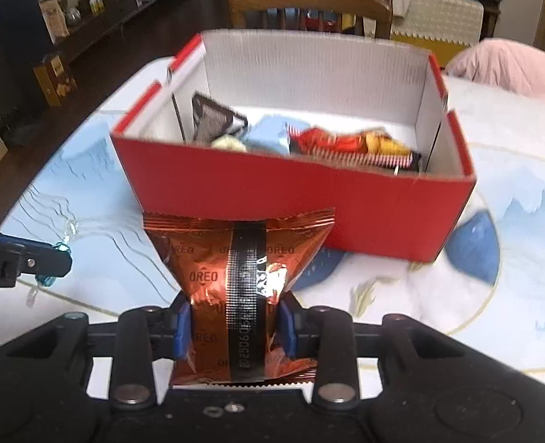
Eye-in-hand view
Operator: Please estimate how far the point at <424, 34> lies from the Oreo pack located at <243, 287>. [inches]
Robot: Close to 78.8 inches.
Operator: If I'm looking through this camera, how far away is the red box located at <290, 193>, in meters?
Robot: Looks like 0.255 meters.
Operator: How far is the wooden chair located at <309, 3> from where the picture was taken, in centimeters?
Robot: I'd estimate 82.0 centimeters.
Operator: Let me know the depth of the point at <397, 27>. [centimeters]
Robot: The depth is 160.5 centimeters.
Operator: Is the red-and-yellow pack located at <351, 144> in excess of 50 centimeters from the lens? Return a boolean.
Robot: False
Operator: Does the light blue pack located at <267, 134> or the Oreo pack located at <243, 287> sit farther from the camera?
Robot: The light blue pack is the more distant one.
